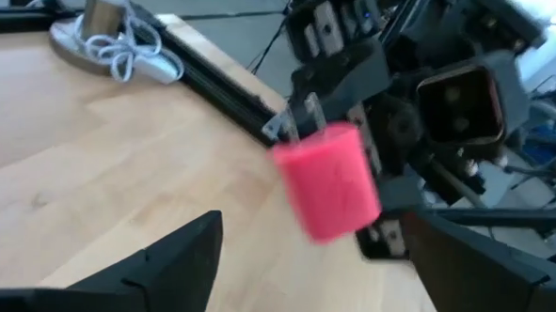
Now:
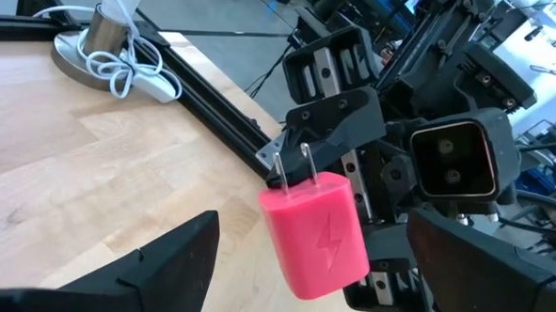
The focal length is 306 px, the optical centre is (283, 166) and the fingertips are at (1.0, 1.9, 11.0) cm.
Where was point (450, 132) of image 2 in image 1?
[456, 80]
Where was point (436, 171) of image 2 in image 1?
[443, 120]
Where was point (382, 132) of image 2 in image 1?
[387, 83]
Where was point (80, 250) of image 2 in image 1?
[103, 229]
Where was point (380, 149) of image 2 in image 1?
[387, 103]
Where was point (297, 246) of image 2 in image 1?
[310, 191]
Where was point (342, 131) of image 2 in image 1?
[347, 85]
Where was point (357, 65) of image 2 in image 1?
[359, 19]
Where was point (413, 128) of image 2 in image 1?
[419, 77]
